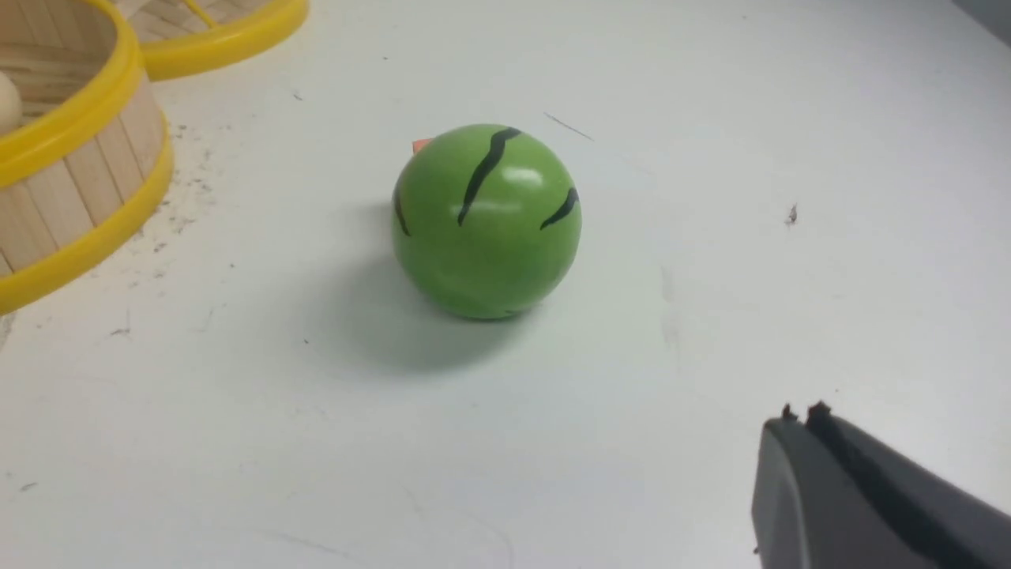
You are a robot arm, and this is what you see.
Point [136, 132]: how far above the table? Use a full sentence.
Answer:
Measured up from the table, point [136, 132] is at 1.5 in.
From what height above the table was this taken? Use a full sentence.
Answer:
The camera is 8.2 in above the table.
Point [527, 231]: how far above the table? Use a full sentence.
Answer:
Measured up from the table, point [527, 231] is at 2.2 in.
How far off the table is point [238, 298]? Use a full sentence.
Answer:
Relative to the table, the height of point [238, 298] is 0.0 in.
